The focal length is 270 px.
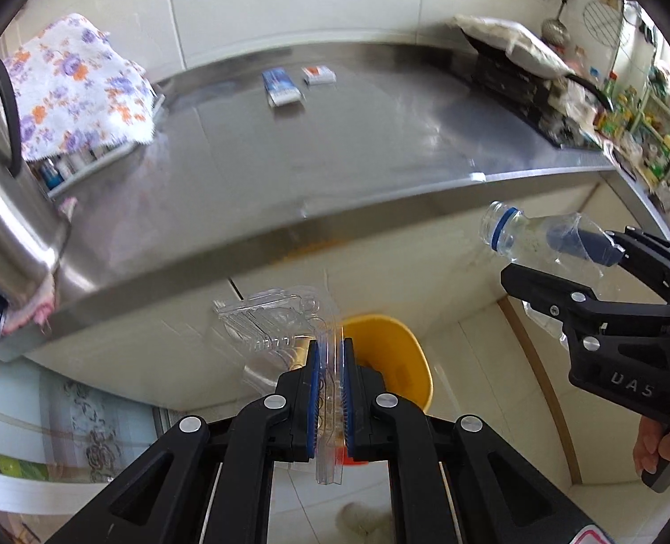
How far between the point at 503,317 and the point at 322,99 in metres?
1.052

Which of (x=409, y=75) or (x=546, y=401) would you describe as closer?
(x=409, y=75)

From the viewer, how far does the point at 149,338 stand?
1.011 feet

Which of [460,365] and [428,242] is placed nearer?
[428,242]

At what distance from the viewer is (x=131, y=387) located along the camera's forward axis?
43.7 cm

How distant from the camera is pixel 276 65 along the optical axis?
48.5 centimetres

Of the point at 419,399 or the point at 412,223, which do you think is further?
the point at 419,399

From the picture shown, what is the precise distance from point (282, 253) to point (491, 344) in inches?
38.81

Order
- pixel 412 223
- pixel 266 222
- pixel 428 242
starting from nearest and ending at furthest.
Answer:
pixel 266 222 → pixel 412 223 → pixel 428 242

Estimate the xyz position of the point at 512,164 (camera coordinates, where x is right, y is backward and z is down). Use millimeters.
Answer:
(225, -276, -138)

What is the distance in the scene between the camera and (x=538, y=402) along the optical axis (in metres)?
0.770

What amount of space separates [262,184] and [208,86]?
43.3 cm

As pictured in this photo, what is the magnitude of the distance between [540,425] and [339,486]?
0.801 meters

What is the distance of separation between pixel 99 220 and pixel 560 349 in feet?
4.010

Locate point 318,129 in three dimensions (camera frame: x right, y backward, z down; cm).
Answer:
(-1.9, -29.7, -17.1)

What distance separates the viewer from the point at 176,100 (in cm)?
41.6

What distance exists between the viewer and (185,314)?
0.971 ft

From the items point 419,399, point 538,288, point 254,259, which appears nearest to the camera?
point 538,288

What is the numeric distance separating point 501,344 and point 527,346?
118mm

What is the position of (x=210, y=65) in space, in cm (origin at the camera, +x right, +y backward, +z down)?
(-27.2, -43.0, -46.1)

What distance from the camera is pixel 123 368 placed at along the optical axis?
35.2cm

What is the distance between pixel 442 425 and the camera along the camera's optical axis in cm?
6.9

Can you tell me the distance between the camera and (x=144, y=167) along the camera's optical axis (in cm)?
27.7
